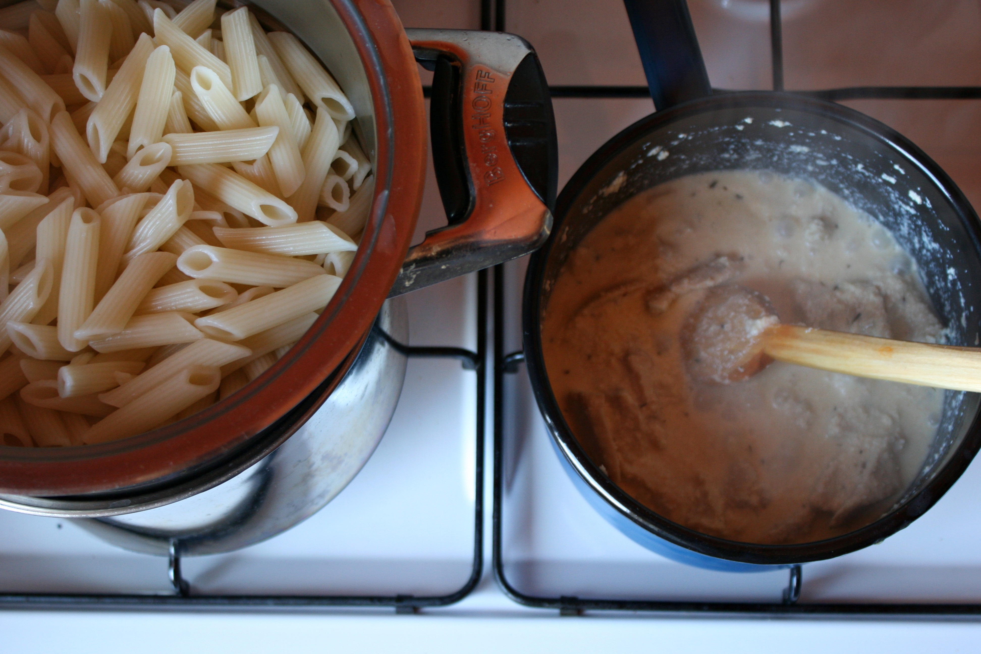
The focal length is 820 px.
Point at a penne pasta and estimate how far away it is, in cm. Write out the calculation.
Position in the image: (174, 368)
Edges: (101, 399), (246, 348)
Size in the image = sqrt((246 - 101)**2 + (399 - 348)**2) = 154 px
Real size ~ 5.0 cm
Depth = focal length * real size / size in the image = 820 * 5.0 / 154 = 26.6 cm
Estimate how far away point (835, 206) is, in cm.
38.6
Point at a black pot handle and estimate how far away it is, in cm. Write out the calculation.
Position in the image: (485, 153)
Edges: (479, 269), (490, 33)
Size in the image = sqrt((490 - 479)**2 + (269 - 33)**2) = 236 px
Real size ~ 7.6 cm
Depth = focal length * real size / size in the image = 820 * 7.6 / 236 = 26.4 cm
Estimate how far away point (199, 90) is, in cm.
29.7
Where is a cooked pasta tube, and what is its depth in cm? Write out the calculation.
Position in the image: (245, 267)
Edges: (178, 260), (322, 274)
Size in the image = sqrt((322 - 178)**2 + (274 - 260)**2) = 145 px
Real size ~ 5.0 cm
Depth = focal length * real size / size in the image = 820 * 5.0 / 145 = 28.3 cm
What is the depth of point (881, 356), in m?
0.301
